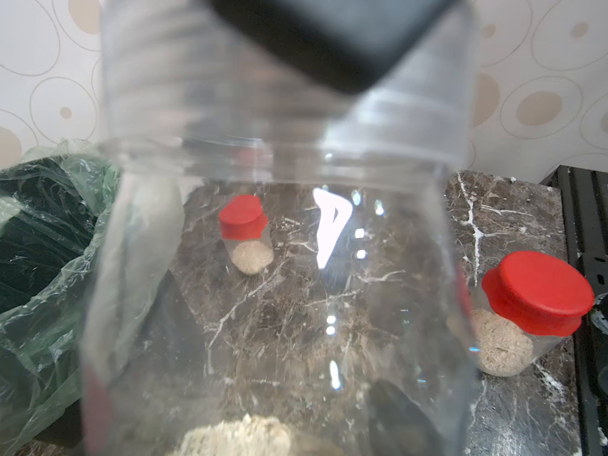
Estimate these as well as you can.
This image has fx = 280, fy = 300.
Prompt: Depth estimate for pixel (594, 128), please. Give it in cm.
Response: 55.5

Prompt: Depth estimate for pixel (34, 206), please. Give it in cm.
Response: 25.1

Prompt: Depth estimate for pixel (571, 135), please. Give it in cm.
Response: 57.2

Prompt: Depth estimate for pixel (596, 394), please. Give it in cm.
Response: 34.2

Prompt: Depth estimate for pixel (18, 237), please. Give it in cm.
Response: 24.7

Prompt: Depth estimate for pixel (25, 213), please. Give it in cm.
Response: 24.7

Prompt: How far does the camera sit from pixel (26, 213)? Give it in cm.
Response: 24.7

Prompt: Work out how far pixel (594, 128) is from pixel (34, 206). Give it in cm.
Response: 83.5

